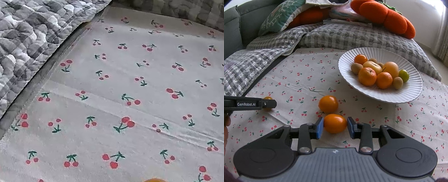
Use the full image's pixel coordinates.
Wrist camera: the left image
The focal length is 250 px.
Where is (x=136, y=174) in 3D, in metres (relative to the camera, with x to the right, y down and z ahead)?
(0.017, 0.061, 0.173)

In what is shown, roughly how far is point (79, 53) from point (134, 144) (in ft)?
0.409

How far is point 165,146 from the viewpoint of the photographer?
0.194m

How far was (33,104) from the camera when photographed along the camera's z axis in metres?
0.212

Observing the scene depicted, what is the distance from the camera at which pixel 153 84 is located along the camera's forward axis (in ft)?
0.809

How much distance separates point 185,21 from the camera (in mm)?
349

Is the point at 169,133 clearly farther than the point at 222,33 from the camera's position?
No

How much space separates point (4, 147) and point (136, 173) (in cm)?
10.3

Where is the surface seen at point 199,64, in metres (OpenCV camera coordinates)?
(0.103, -0.033, 0.284)

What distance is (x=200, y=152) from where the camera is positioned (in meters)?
0.193

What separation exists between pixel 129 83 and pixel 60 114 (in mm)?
75

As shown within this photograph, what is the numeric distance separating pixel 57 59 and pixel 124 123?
0.342 ft

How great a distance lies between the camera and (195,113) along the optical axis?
22.5 centimetres

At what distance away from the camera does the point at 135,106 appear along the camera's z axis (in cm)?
22.2

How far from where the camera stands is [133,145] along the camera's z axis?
192 mm

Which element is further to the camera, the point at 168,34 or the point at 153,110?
the point at 168,34

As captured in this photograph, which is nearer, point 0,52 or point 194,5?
point 0,52
